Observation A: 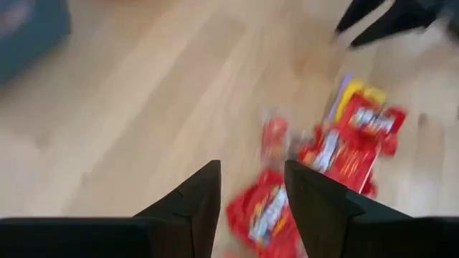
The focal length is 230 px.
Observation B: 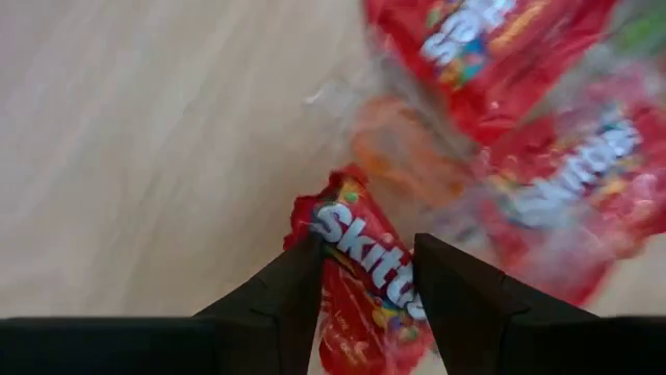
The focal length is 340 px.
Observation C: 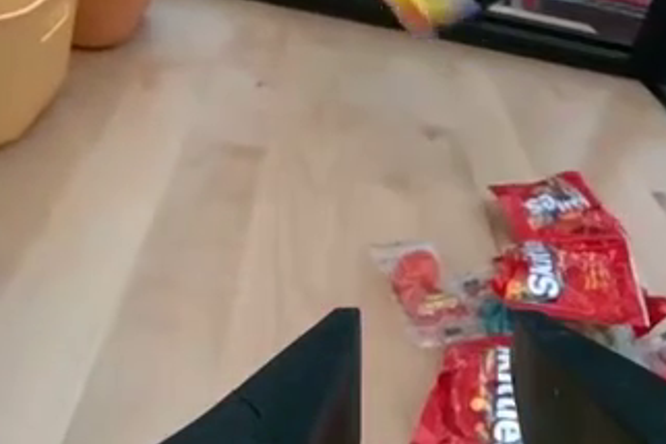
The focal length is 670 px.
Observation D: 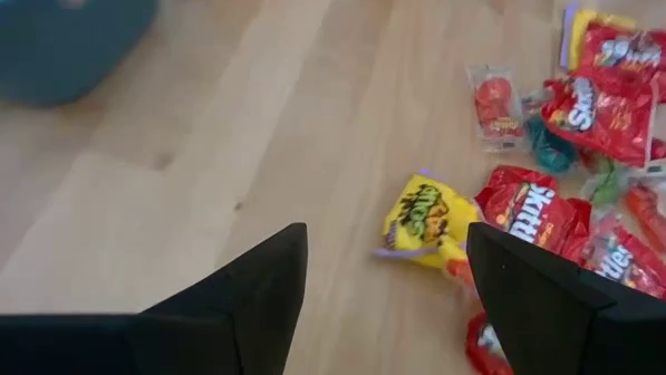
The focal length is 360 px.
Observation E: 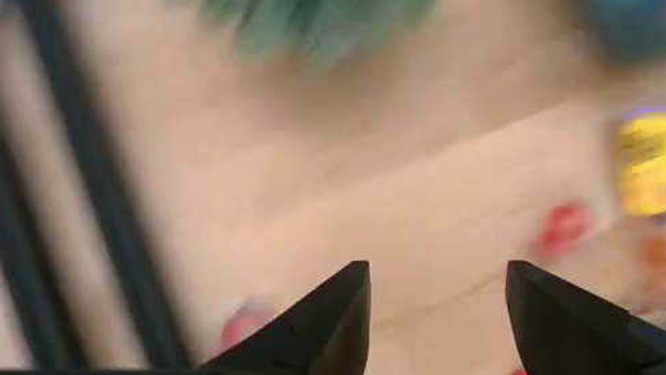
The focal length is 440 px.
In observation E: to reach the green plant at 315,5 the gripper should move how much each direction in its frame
Left: 2.3 in; up: 3.1 in; forward: 7.3 in

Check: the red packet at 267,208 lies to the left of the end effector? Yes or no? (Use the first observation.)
No

